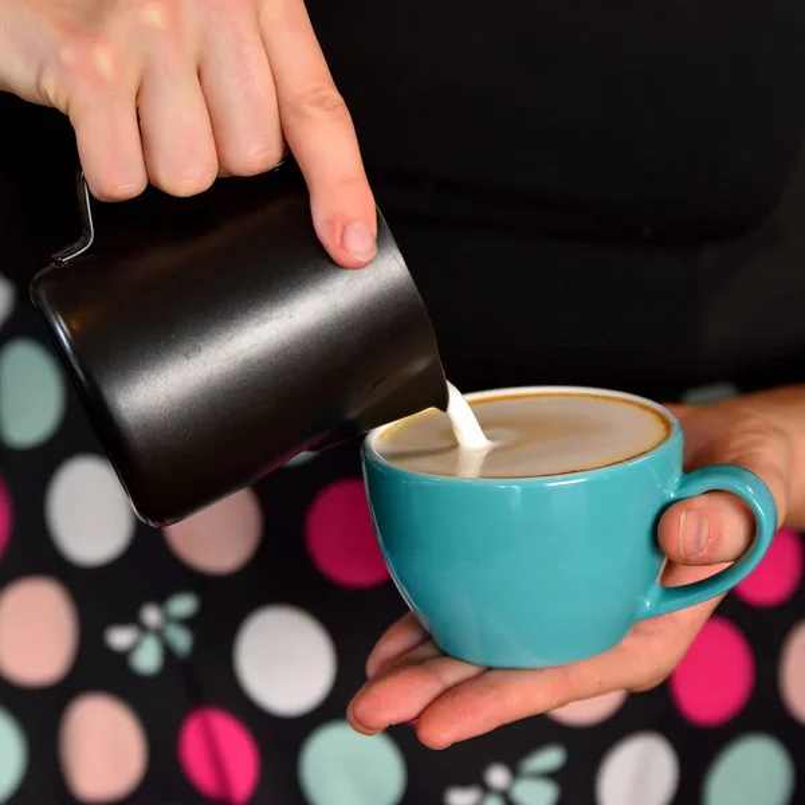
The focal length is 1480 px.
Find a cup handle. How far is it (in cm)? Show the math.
Pixel: (738, 568)
Opposite edges: (666, 613), (754, 474)
Apparent size = sqrt((754 - 666)^2 + (613 - 474)^2) = 165 px
Actual size: about 5.1 cm
Depth = focal length * actual size / apparent size = 1480 * 5.1 / 165 = 45.7 cm
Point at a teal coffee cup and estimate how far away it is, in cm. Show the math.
Pixel: (548, 548)
Opposite edges: (387, 560), (773, 527)
Apparent size = sqrt((773 - 387)^2 + (560 - 527)^2) = 387 px
Actual size: about 11.7 cm
Depth = focal length * actual size / apparent size = 1480 * 11.7 / 387 = 44.7 cm
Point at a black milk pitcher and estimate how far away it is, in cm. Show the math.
Pixel: (232, 337)
Opposite edges: (51, 329), (434, 345)
Apparent size = sqrt((434 - 51)^2 + (345 - 329)^2) = 383 px
Actual size: about 10.5 cm
Depth = focal length * actual size / apparent size = 1480 * 10.5 / 383 = 40.6 cm
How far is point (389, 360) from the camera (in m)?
0.418
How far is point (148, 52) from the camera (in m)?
0.399
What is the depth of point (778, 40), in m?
0.541
